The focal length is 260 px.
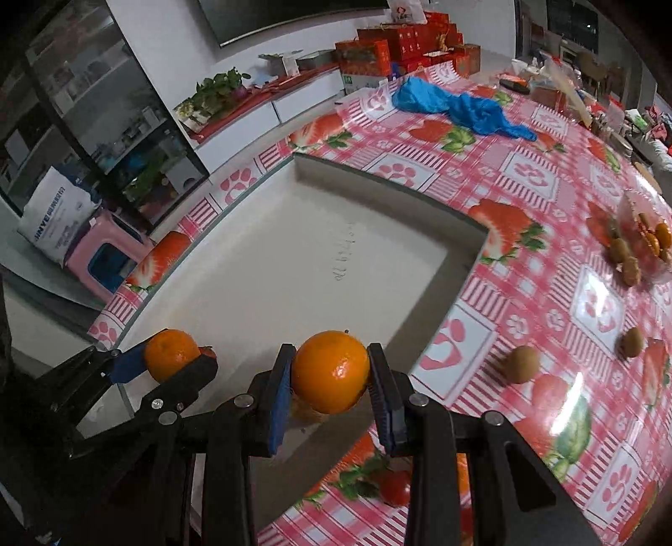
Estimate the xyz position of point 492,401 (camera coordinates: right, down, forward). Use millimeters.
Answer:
(110, 77, 137)

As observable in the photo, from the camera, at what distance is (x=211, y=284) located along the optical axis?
0.231 m

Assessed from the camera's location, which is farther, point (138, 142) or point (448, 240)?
point (138, 142)

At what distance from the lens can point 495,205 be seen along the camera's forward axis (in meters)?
0.208

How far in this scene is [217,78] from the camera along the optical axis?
1.067 metres

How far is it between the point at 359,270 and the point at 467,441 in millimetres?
154

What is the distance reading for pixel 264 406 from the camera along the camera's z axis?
0.077 metres

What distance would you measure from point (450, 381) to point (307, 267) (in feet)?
0.467

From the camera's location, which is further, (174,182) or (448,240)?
(174,182)

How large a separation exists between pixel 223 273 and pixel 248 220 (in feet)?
0.202

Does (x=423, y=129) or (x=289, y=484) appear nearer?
(x=289, y=484)

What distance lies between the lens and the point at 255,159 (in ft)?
0.834

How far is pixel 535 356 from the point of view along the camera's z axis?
0.123m

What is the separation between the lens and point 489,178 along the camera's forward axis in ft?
0.739

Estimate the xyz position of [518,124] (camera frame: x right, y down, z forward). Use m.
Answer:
(0.310, -0.267, 0.271)

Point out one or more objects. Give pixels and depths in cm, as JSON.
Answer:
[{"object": "pink strawberry-print cloth", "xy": [525, 177], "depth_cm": 21.7}, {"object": "blue bag", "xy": [462, 107], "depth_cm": 28.0}]

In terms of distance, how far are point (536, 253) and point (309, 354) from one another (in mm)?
215

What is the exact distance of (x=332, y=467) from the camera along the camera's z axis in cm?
13.8
